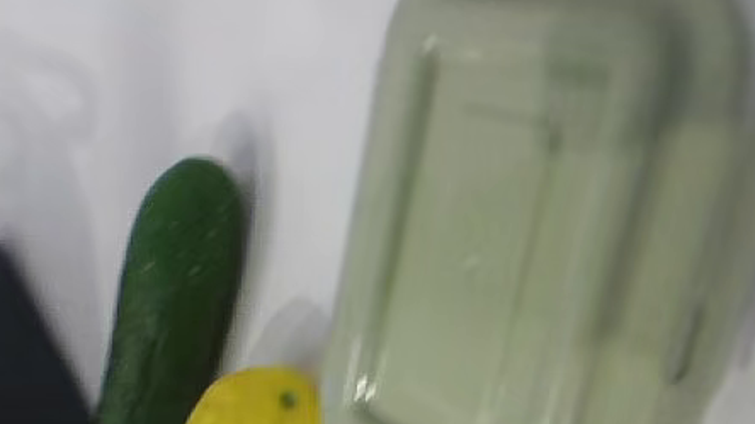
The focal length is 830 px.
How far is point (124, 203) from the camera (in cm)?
44.1
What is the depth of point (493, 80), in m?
0.190
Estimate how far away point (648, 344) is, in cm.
17.0
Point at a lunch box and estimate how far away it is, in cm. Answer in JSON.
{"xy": [534, 263], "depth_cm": 18.4}
